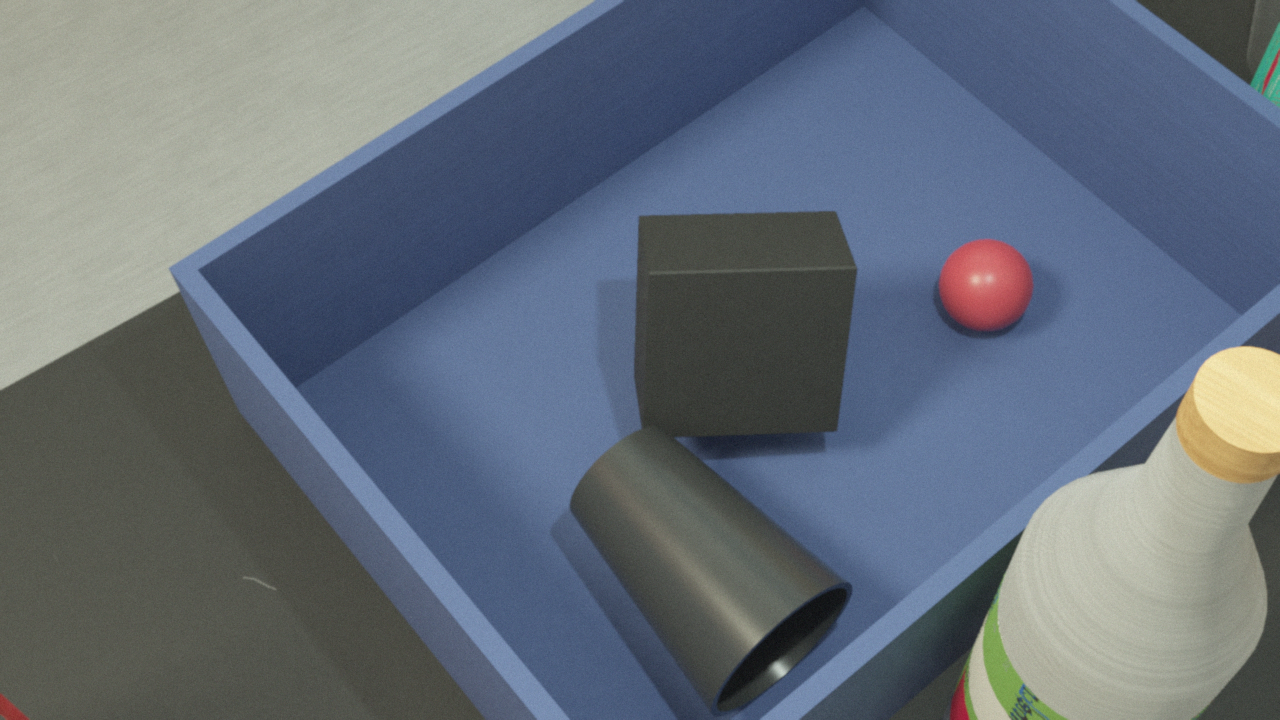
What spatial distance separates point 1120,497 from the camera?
45.9 cm

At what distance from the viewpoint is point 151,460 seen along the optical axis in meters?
0.736

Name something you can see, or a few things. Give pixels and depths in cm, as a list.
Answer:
- ball (986, 285): 72.4 cm
- box (742, 322): 65.9 cm

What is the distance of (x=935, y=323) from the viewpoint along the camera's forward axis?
76.0 centimetres

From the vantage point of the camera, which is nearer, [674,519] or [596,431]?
[674,519]

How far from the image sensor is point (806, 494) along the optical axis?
716 mm

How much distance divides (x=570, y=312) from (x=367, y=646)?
0.186 metres

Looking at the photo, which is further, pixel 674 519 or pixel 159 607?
pixel 159 607

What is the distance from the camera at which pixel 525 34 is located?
1814 millimetres

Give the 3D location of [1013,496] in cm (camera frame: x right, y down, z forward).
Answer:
(16.6, 6.1, 71.3)

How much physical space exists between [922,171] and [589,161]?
0.168m

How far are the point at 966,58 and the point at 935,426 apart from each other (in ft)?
0.669

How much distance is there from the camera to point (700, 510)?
0.637 metres

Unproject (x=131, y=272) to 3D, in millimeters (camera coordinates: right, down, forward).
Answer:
(-526, -91, 1661)

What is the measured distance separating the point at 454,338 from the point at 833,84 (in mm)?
243

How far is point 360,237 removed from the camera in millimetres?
702

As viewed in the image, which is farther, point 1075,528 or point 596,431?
point 596,431

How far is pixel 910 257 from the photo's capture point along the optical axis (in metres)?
0.780
